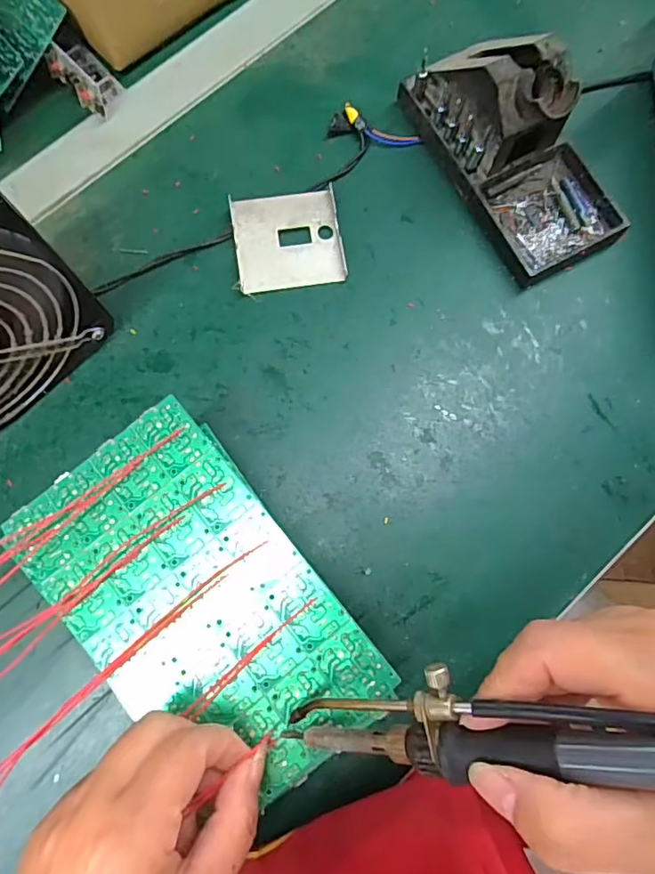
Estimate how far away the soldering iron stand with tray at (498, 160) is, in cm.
33.3
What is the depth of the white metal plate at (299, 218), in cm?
35.5
